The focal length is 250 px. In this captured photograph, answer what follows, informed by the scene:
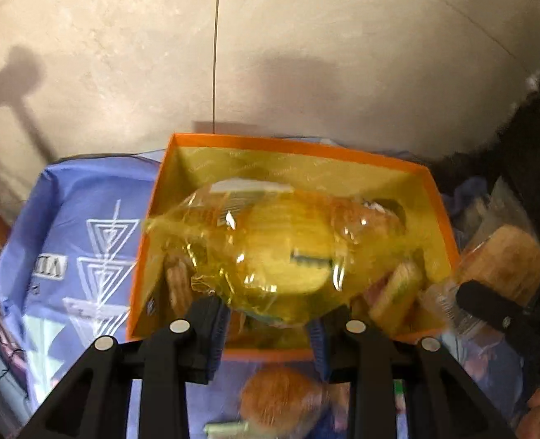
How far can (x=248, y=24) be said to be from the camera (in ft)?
0.687

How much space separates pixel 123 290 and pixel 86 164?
19.5cm

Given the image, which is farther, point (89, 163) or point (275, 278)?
point (89, 163)

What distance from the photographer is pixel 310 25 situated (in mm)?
216

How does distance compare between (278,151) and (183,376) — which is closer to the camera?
(183,376)

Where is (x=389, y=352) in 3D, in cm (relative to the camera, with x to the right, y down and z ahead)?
(3.7, 4.1, 6.3)

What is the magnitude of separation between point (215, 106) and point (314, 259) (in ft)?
0.949

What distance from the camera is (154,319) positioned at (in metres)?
0.210

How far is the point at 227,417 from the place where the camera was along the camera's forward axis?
0.219m

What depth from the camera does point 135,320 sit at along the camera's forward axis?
16.4 cm

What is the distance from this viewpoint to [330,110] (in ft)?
1.082

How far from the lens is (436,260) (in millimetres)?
270

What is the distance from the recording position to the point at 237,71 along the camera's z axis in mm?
262

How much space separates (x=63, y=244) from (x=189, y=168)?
22.6cm

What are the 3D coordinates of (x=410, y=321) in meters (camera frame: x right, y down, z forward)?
(0.174, 0.127, 0.262)

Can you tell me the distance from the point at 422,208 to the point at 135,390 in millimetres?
434

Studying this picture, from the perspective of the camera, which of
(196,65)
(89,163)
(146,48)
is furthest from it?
(89,163)

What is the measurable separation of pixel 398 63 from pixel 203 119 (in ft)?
0.917

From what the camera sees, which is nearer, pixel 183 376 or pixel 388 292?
pixel 183 376

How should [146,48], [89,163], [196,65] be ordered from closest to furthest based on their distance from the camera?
[146,48]
[196,65]
[89,163]

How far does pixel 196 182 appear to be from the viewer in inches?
13.02

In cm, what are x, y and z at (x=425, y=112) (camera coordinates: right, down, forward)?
(26.0, -17.7, 33.6)

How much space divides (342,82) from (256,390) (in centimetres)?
37.9
